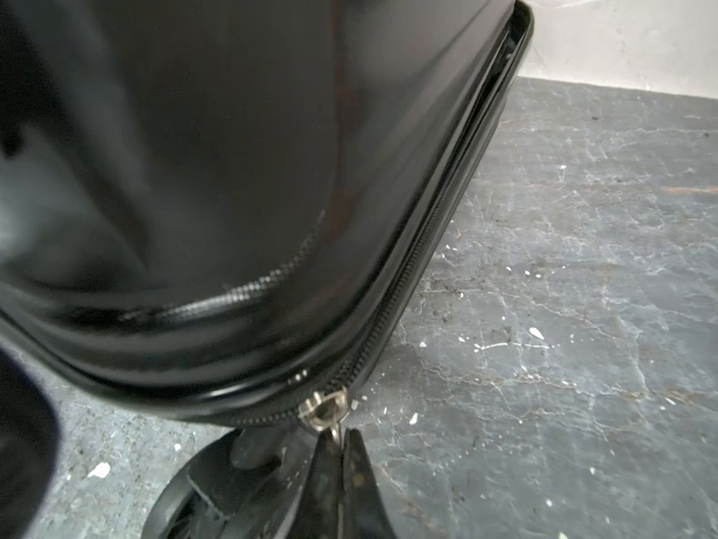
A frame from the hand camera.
Q1. I'm trying to figure out if pixel (587,109) or pixel (534,311) is closer to the camera. Which? Reply in plain English.
A1. Should be pixel (534,311).

Q2. What's the distance to pixel (168,450) from the camera position? Reply in plain English.
A2. 17.6 cm from the camera.

Q3. What's the distance from my viewpoint to pixel (422,371)? Reply in plain English.
A3. 19.9 cm or so.

Q4. how about pixel (633,416), is it farther than 8 cm from the camera
Answer yes or no.
A4. Yes.

Q5. pixel (73,435) further from lens than pixel (631,78)
Answer yes or no.
A5. No.

Q6. Please estimate how far pixel (633,416) lies from pixel (73,435). Reply in plain English.
A6. approx 33.9 cm

